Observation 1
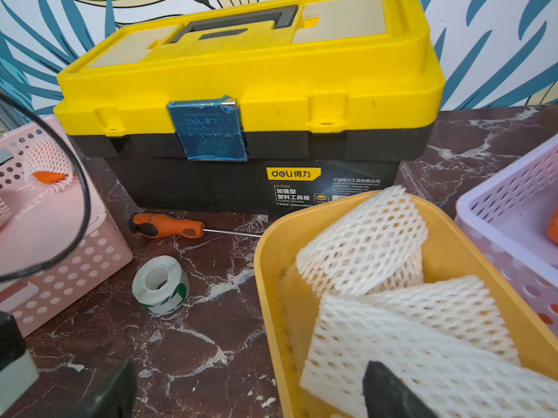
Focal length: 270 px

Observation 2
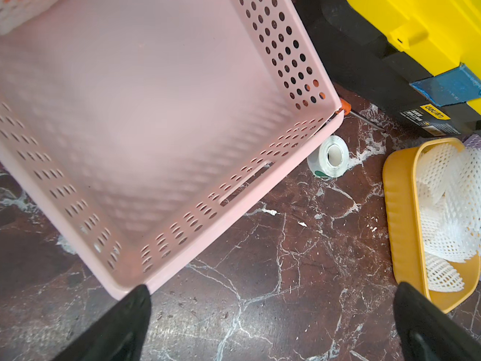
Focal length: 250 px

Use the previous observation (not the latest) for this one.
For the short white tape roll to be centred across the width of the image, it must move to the right.
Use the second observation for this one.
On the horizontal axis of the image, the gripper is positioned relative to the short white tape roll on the left.
